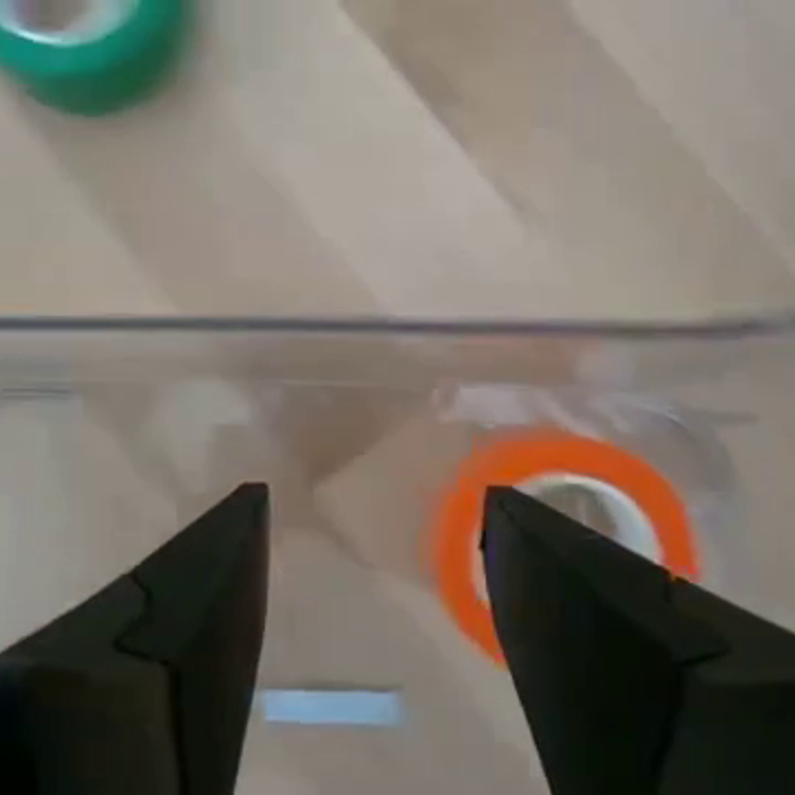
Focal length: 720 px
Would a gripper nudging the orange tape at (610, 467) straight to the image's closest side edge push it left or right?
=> Right.
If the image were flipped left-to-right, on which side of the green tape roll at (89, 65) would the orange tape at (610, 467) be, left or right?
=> Left.
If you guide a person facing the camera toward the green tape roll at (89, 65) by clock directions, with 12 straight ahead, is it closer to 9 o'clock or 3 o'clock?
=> 3 o'clock.
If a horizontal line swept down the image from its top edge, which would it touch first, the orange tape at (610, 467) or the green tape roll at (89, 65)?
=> The green tape roll.
